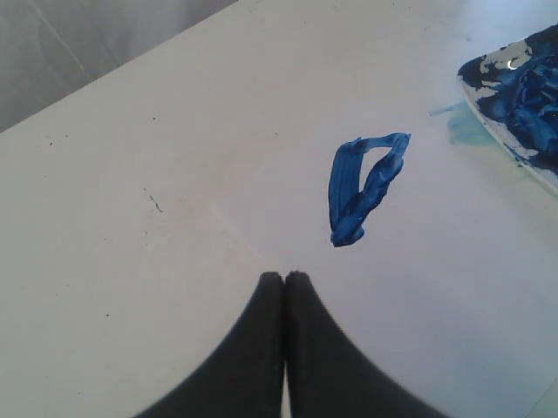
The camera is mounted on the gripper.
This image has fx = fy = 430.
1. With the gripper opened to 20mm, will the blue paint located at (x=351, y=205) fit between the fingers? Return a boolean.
false
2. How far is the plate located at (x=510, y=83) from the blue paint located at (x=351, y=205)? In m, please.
0.19m
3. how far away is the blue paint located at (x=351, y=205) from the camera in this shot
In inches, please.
15in
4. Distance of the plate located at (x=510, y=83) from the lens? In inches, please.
16in
